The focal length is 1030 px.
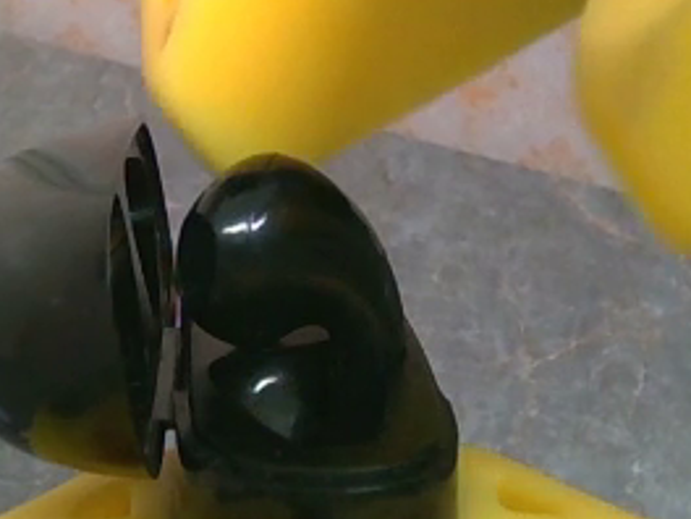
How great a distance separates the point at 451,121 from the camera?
785mm

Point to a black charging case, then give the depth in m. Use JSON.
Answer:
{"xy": [289, 368], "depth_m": 0.070}

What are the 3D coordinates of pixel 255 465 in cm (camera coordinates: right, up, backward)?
(-0.6, -1.3, -6.7)

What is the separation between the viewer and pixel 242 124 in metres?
0.09

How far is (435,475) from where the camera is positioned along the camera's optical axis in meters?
0.07

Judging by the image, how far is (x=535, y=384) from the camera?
53.4cm

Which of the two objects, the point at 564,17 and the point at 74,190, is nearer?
the point at 74,190

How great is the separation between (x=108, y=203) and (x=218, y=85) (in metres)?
0.02

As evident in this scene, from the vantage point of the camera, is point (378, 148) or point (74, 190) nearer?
point (74, 190)

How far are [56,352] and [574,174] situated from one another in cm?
73.7

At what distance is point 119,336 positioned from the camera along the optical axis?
6.4 cm

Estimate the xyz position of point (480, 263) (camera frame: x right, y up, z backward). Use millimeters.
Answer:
(79, -1, -617)

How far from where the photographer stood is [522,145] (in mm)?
775

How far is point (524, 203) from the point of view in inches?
26.79

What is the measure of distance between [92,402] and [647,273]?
0.59 m

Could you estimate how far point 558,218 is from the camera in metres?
0.67

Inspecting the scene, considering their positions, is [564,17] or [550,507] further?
[564,17]
